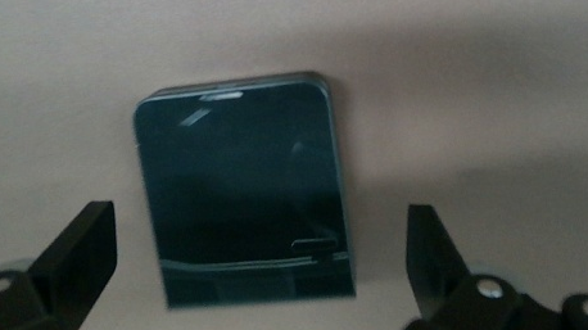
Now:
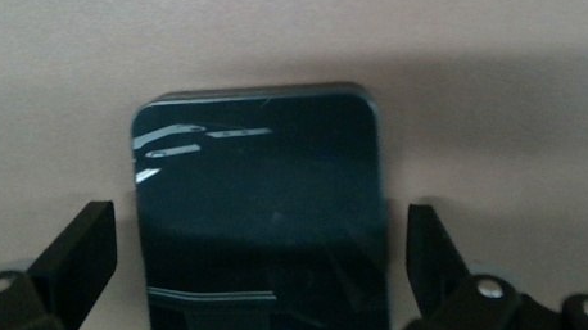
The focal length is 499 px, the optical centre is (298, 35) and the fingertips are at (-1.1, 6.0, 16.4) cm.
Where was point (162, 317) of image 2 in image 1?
[178, 285]
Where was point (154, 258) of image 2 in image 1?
[164, 235]
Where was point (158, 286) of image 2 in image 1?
[171, 259]
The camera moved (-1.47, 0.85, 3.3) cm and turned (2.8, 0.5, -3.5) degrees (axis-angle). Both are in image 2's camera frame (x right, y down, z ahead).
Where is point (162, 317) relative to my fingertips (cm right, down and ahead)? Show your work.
Match in image 1: (178, 285)
Lens distortion: small
Corrected for the turn = (178, 285) rotated by (-2.8, -0.5, 3.5) degrees = (154, 309)
Parallax in x = 154 - 162 = -8 px, too small to triangulate
Depth ≈ 14.5 cm
Right of the camera = (x - centre x) × depth / focal length = (162 - 298) × 14.5 / 499 = -4.0 cm
Down from the camera = (y - centre y) × depth / focal length = (317 - 35) × 14.5 / 499 = 8.2 cm
Offset = (right, down, depth) - fingertips = (-4.0, 8.2, 14.5) - (-1.1, 6.0, 16.4) = (-2.9, 2.2, -1.9) cm
Between the fingers? no
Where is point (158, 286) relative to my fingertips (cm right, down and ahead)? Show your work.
Match in image 1: (171, 259)
Lens distortion: small
Corrected for the turn = (171, 259) rotated by (-2.8, -0.5, 3.5) degrees = (149, 281)
Parallax in x = 149 - 158 = -9 px, too small to triangulate
Depth ≈ 14.5 cm
Right of the camera = (x - centre x) × depth / focal length = (158 - 298) × 14.5 / 499 = -4.1 cm
Down from the camera = (y - centre y) × depth / focal length = (286 - 35) × 14.5 / 499 = 7.3 cm
Offset = (right, down, depth) - fingertips = (-4.1, 7.3, 14.5) - (-1.1, 6.0, 16.4) = (-3.0, 1.3, -1.9) cm
Between the fingers? maybe
